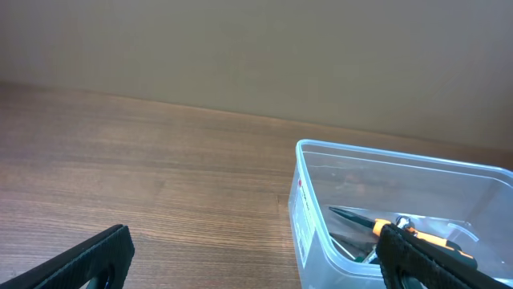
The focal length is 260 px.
Input: left/right distance from the fingertips to the container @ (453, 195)
Output: 28.4cm right
Input: How far ahead of the fingertips is the container, measured along the gripper's pointing direction?
Output: About 23.3cm
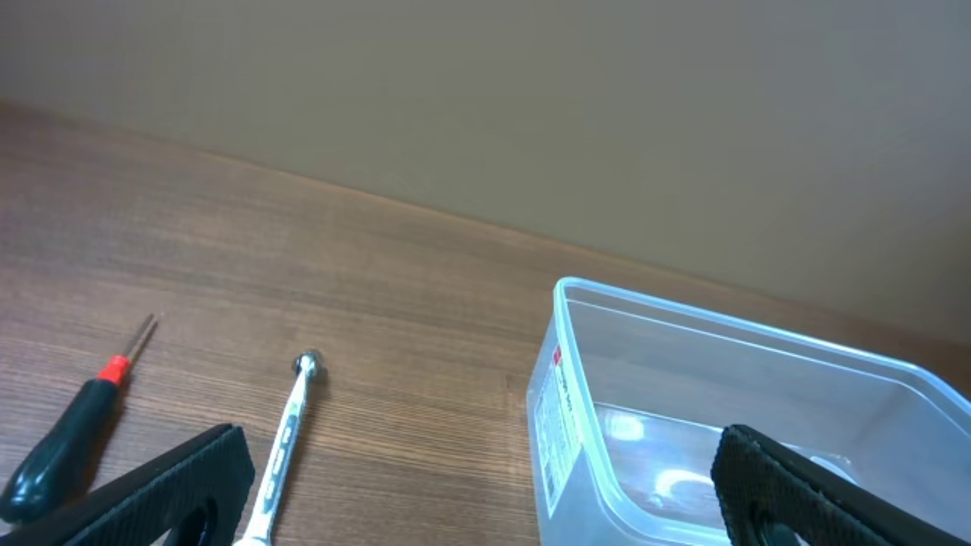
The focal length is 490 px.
Input: left/right distance from the fingertips to the wrench
Output: 11.3cm left
Input: How far ahead of the fingertips is the screwdriver, measured along the gripper's pointing direction?
Output: About 8.0cm
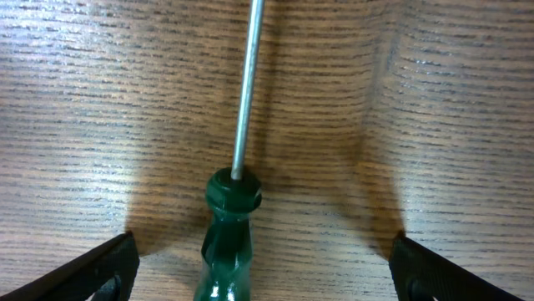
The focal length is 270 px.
Input: left/right distance from the fingertips to the green screwdriver
Output: 0.8cm left
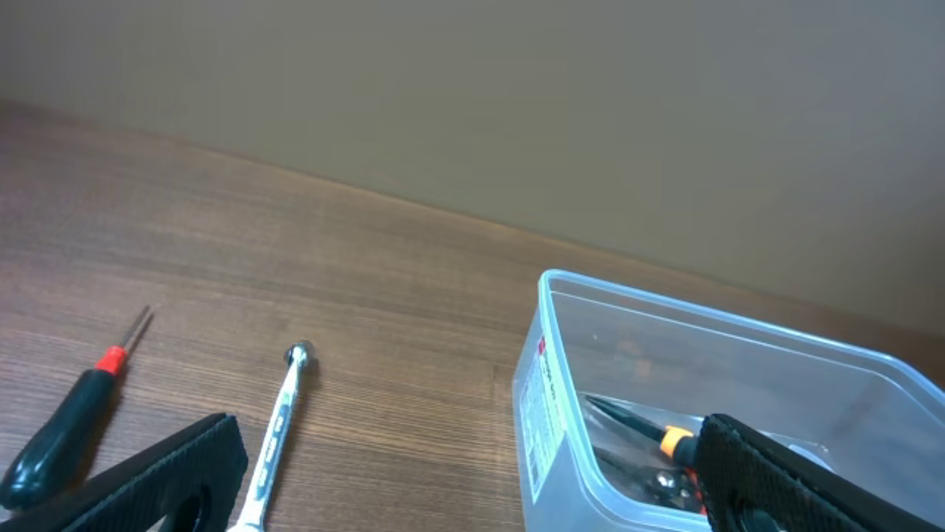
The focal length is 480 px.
Input: left/right distance from the fingertips to the wrench
Output: 11.4cm left
